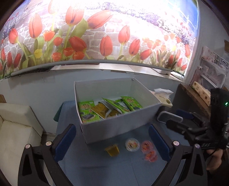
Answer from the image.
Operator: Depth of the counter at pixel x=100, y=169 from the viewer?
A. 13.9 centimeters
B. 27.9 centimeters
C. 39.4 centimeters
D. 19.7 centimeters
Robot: D
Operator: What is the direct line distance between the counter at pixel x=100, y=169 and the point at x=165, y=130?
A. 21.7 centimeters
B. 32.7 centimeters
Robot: B
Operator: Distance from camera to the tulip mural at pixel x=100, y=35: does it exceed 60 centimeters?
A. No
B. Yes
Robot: A
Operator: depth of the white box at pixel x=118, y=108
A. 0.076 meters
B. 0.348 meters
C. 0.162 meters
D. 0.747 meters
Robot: B
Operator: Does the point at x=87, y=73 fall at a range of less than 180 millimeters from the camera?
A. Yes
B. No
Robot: B
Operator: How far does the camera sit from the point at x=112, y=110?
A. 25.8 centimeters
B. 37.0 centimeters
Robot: B
